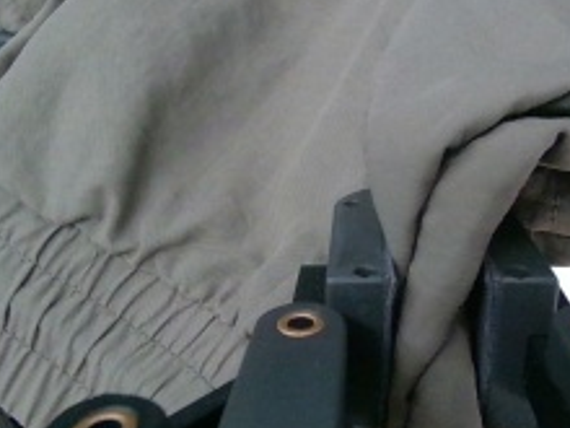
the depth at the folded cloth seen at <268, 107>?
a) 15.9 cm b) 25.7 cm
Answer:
a
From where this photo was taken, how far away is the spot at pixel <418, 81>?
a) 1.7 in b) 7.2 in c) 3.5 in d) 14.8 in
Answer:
c
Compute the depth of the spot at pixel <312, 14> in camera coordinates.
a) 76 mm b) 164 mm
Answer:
b
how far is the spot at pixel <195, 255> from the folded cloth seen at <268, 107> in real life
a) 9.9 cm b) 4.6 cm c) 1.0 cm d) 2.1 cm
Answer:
b
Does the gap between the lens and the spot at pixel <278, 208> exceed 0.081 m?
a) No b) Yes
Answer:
b
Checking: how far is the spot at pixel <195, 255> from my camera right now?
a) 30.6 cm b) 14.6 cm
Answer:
b
